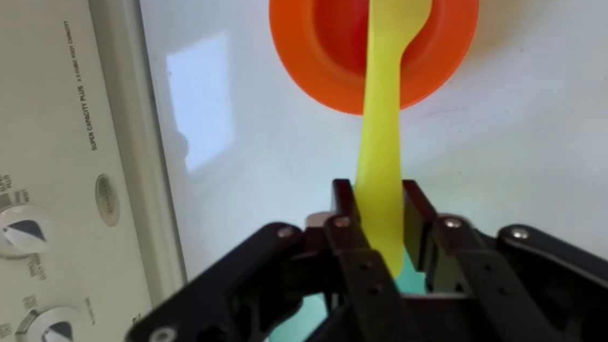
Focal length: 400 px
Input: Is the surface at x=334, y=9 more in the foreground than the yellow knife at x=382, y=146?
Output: No
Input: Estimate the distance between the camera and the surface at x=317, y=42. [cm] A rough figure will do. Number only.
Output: 28
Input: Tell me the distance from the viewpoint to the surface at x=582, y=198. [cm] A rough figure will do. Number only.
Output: 28
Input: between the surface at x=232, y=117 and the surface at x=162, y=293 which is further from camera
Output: surface at x=162, y=293
